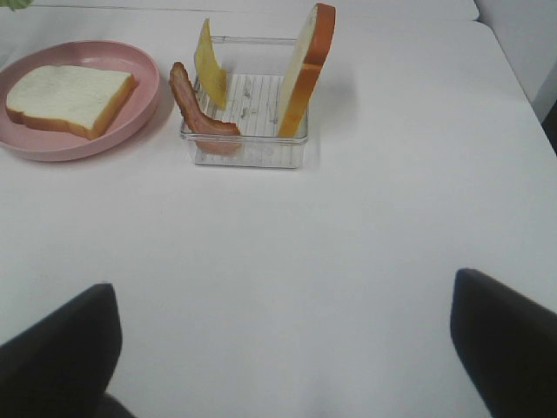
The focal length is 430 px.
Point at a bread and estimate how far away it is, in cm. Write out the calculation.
Location: (74, 99)
Opposite edges: (8, 93), (120, 107)
Size in the image = √((120 - 8)² + (107 - 93)²) = 113 px
True size ≈ 13.0 cm
Depth = focal length · true size / size in the image = 430 · 13.0 / 113 = 49.5 cm
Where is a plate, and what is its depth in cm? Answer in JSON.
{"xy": [31, 144], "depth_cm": 49.4}
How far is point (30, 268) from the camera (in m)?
0.398
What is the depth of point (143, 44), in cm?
63.3
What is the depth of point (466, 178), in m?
0.471
